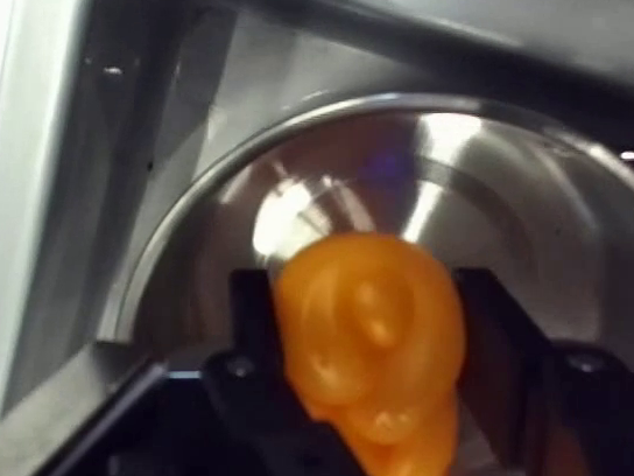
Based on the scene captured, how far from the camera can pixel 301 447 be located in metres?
0.099

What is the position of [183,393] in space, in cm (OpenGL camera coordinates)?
(-2.0, -2.3, -12.5)

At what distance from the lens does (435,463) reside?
0.530 feet

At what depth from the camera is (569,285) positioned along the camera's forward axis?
0.185 m

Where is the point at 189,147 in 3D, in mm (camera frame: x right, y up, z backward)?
(-29, 20, -192)

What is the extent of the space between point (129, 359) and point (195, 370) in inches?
0.40

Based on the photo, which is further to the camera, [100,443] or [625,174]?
[625,174]

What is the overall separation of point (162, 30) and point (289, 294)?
0.062 meters

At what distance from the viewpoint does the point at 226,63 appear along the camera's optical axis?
18.2 centimetres

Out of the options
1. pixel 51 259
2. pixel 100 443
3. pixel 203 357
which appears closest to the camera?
pixel 100 443

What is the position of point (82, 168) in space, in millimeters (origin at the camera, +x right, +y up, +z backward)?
(-49, 14, -173)

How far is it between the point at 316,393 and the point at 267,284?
2.2cm

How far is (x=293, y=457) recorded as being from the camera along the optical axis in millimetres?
97

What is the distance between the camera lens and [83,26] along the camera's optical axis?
157 millimetres

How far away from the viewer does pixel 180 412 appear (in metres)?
0.122

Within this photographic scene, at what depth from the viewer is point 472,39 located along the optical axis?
0.156 m

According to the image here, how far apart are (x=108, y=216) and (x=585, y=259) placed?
0.336ft

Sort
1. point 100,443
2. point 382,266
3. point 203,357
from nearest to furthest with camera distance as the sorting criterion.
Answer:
point 100,443
point 203,357
point 382,266

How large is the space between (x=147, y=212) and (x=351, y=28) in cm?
6.6

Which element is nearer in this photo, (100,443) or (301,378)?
(100,443)

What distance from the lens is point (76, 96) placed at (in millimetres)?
163

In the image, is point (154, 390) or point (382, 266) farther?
point (382, 266)
